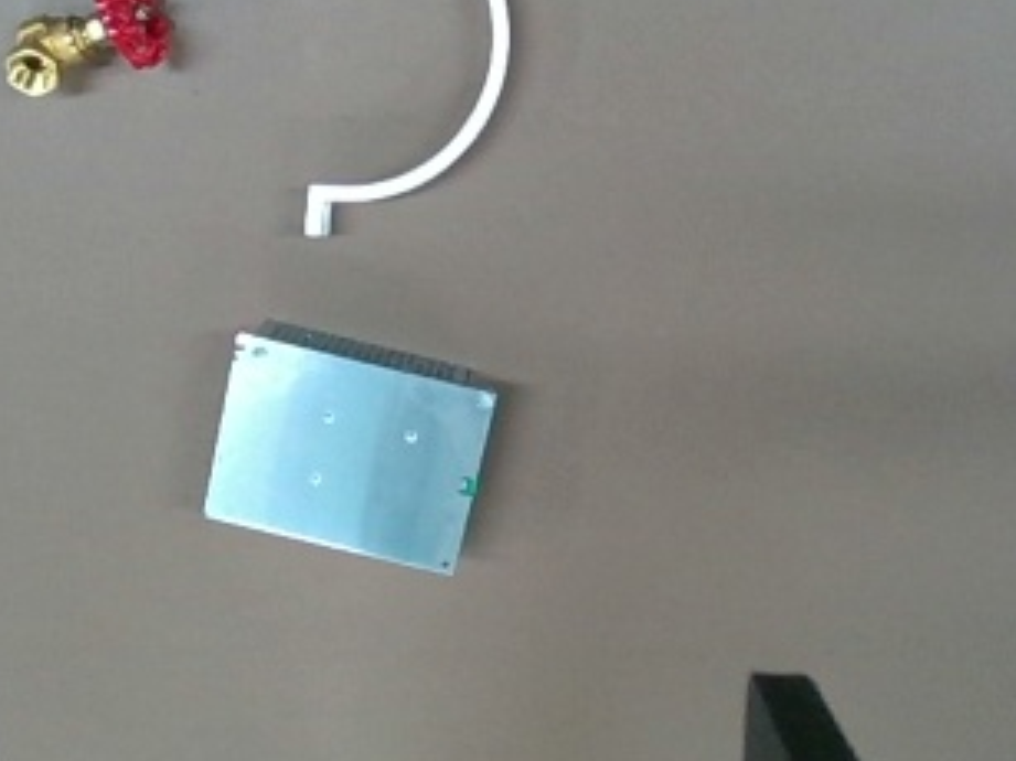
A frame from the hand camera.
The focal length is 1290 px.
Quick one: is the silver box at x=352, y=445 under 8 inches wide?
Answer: yep
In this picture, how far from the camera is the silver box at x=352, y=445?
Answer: 25.0 inches
